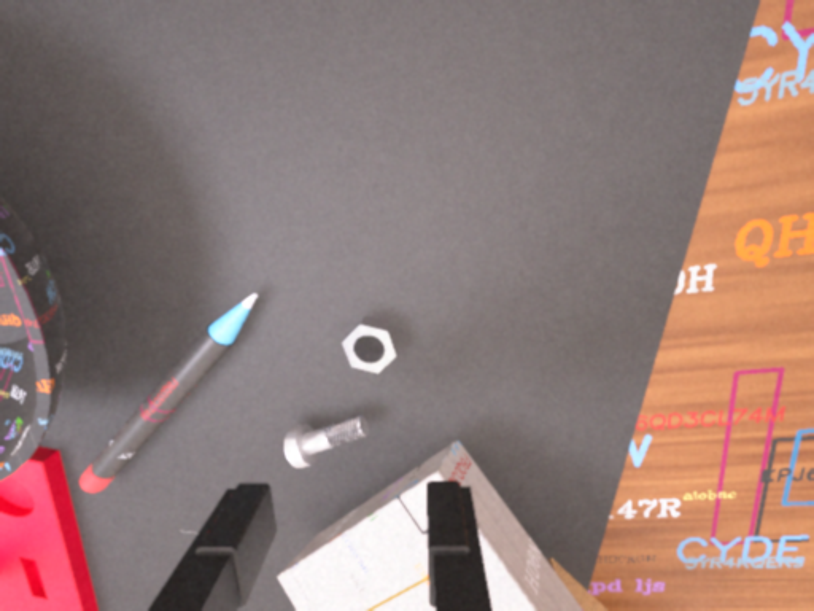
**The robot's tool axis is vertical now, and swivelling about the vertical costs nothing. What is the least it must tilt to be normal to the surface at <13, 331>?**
1 deg

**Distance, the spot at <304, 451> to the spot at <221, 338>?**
5.1 centimeters

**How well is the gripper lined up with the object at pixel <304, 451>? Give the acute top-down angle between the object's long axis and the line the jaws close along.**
23 deg

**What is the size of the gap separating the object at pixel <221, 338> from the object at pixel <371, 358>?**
3.3 centimeters

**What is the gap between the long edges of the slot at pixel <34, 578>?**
0.9 centimeters

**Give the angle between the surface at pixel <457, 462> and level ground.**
89 deg

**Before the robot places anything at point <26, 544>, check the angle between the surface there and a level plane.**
0 deg

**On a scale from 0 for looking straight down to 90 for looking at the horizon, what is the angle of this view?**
22 deg

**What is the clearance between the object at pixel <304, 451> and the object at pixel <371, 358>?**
2.1 centimeters

